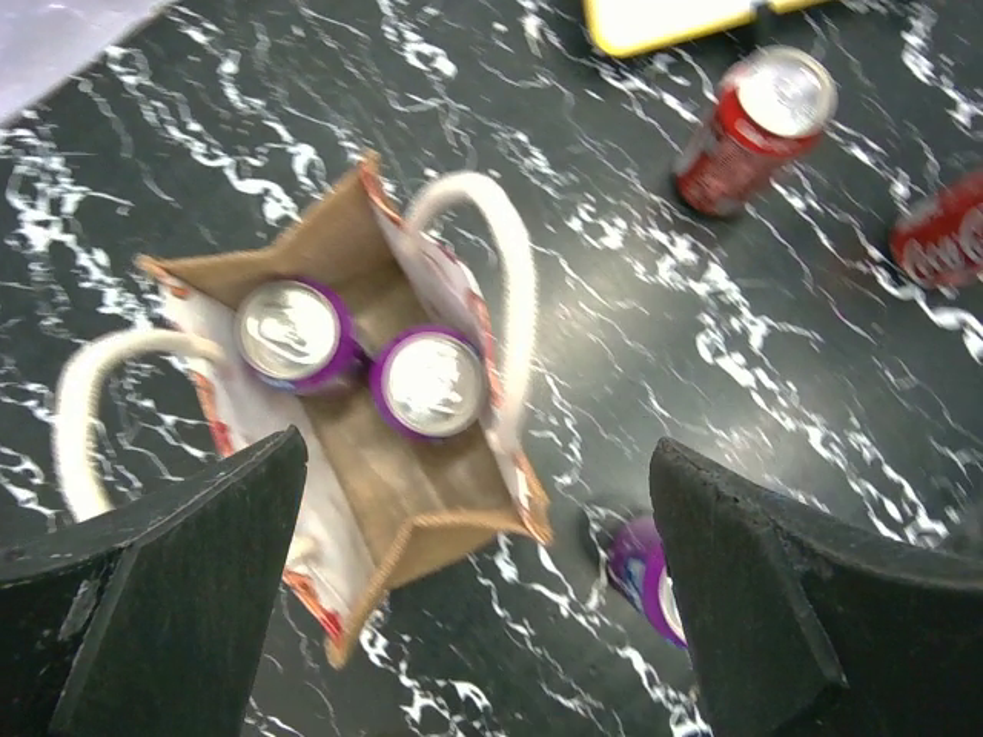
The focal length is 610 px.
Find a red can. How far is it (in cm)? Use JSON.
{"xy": [776, 95], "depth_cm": 34.5}
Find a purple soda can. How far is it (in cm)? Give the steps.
Pixel: (427, 383)
Opposite edges: (411, 329), (447, 436)
Size in pixels = √((447 - 411)² + (436 - 329)²) = 113 px
Actual size ≈ 6.3 cm
Distance = focal length · actual size / size in pixels = 610 · 6.3 / 113 = 34.0 cm
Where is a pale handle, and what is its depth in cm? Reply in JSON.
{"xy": [458, 188], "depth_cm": 22.4}
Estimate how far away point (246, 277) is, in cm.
32.0
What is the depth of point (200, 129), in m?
0.473
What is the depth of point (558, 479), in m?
0.430
